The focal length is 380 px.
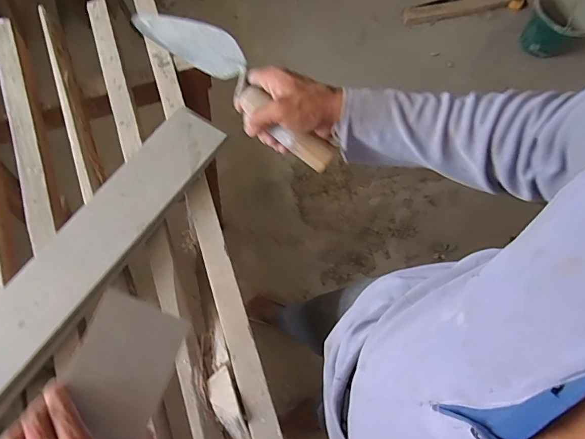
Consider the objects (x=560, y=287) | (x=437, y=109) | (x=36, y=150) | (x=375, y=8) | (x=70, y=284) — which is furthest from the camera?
(x=375, y=8)

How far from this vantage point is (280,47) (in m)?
2.05

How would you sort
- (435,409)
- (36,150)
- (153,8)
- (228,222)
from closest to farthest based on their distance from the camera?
(435,409)
(36,150)
(153,8)
(228,222)

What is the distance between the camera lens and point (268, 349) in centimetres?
123.9

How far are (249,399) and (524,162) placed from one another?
1.305 feet

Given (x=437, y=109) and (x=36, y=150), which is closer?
(x=437, y=109)

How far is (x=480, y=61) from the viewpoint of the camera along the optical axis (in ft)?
6.24

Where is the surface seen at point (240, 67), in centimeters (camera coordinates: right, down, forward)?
(-6.6, -17.5, 47.0)

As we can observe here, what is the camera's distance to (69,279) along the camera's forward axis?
47.0 centimetres

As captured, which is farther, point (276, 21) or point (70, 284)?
point (276, 21)

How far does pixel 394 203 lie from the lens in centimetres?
154.8

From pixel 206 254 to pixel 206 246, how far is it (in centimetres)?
1.3

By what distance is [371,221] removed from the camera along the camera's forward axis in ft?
5.14

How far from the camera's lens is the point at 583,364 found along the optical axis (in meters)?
0.18

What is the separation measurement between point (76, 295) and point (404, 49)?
1774 mm

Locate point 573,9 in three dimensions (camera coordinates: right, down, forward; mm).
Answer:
(1082, -807, 1823)

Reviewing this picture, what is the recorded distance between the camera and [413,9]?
190.8 centimetres

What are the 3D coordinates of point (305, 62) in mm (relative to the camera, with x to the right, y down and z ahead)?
(43, -786, 2104)

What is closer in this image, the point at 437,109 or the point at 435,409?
the point at 435,409

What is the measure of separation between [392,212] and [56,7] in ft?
5.26

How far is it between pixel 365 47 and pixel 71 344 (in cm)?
175.0

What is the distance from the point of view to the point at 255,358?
49.1cm

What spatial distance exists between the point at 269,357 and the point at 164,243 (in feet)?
2.65
